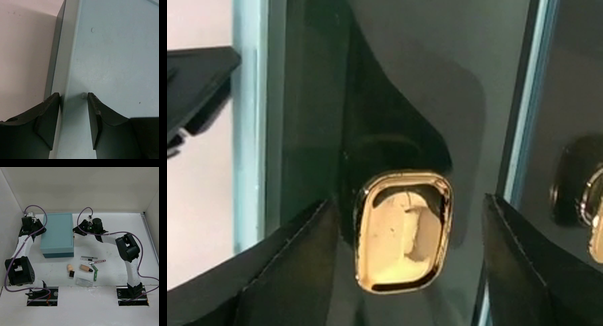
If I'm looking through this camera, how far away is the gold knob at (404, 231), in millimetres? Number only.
148
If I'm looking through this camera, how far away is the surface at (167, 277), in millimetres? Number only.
739
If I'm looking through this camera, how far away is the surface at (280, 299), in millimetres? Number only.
94
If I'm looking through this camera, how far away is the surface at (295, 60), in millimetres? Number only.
135
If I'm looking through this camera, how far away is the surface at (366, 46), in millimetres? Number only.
138
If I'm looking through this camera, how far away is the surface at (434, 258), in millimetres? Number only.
153
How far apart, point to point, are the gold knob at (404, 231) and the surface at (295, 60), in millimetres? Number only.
54
